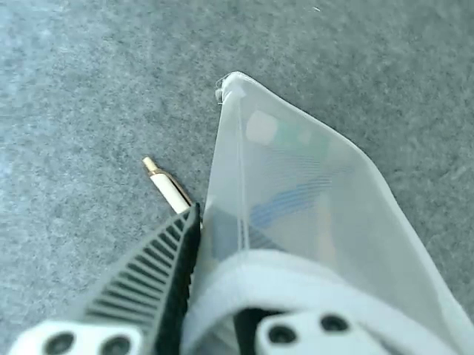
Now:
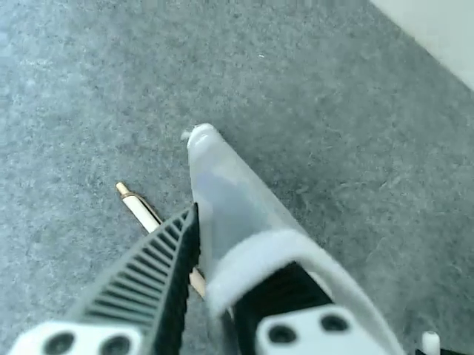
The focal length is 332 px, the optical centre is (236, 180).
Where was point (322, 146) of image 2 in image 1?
[379, 125]
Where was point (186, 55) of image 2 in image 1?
[226, 6]
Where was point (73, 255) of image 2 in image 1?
[96, 233]
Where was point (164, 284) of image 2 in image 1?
on the gripper
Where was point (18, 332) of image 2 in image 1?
[39, 308]
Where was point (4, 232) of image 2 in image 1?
[23, 205]
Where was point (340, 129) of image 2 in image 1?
[402, 105]
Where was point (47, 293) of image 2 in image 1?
[68, 271]
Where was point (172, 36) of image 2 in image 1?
out of view
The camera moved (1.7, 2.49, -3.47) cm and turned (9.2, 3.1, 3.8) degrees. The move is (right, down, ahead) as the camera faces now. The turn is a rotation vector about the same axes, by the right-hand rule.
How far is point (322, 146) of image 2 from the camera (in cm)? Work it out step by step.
In image 1: (379, 125)
Lens distortion: small
Corrected for the turn = (379, 125) rotated by (-9.2, -3.1, -3.8) degrees = (354, 171)
Disparity in x = 354 - 322 = 32 px
Pixels from centre = 354 - 236 = 118 px
Depth = (focal length × move right - pixels from centre × move ahead) / disparity = (332 × 1.7 - 118 × (-3.47)) / 32 = (564.4 - (-409.46)) / 32 = 973.86 / 32 = 30.4 cm
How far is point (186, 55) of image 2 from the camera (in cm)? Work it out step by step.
In image 1: (226, 6)
Lens distortion: small
Corrected for the turn = (226, 6) rotated by (-9.2, -3.1, -3.8) degrees = (200, 70)
Disparity in y = 70 - 55 = 15 px
Pixels from centre = 70 - 180 = -110 px
Depth = (focal length × move down - pixels from centre × move ahead) / disparity = (332 × 2.49 - (-110) × (-3.47)) / 15 = (826.68 - 381.7) / 15 = 444.98 / 15 = 29.7 cm
